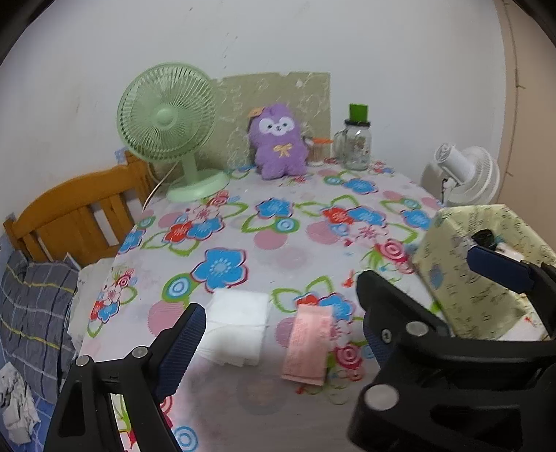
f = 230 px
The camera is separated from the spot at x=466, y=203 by 60 centimetres.
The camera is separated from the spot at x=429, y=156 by 75 centimetres.
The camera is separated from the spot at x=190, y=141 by 42 centimetres.
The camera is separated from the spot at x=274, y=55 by 51 centimetres.
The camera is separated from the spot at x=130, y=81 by 45 centimetres.
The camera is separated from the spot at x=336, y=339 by 20 centimetres.
